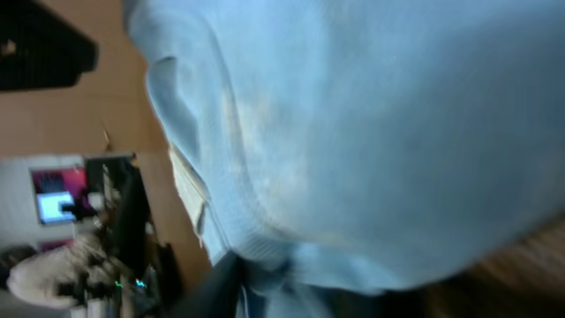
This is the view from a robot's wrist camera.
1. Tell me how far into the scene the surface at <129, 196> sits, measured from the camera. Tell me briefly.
From the viewpoint of this photo, the surface at <129, 196> is 189.7 cm away.
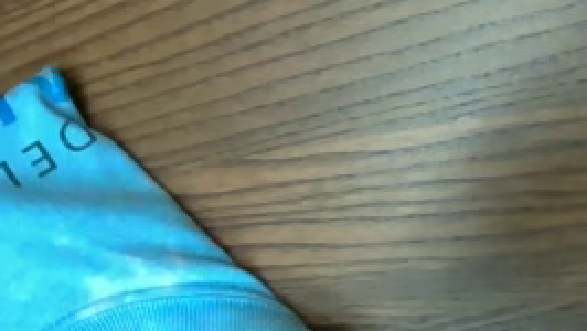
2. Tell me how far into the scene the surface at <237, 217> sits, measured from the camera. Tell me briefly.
From the viewpoint of this photo, the surface at <237, 217> is 30.0 cm away.
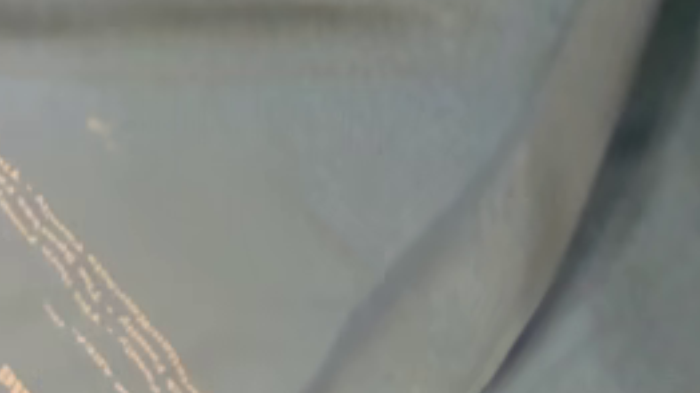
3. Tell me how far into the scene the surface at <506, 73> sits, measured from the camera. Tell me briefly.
From the viewpoint of this photo, the surface at <506, 73> is 15.9 cm away.
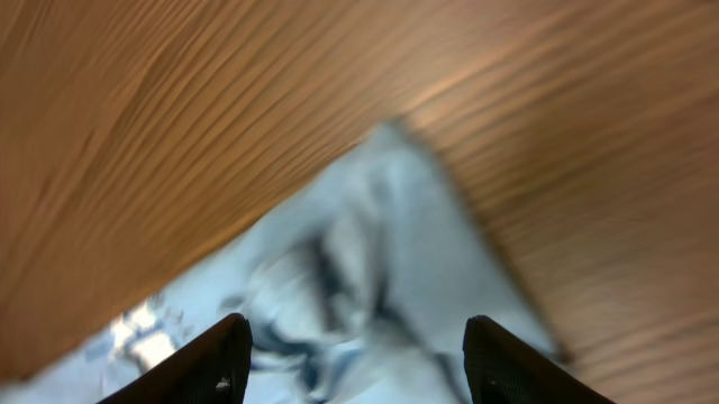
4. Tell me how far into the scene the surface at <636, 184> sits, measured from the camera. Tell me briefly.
From the viewpoint of this photo, the surface at <636, 184> is 17.4 cm away.
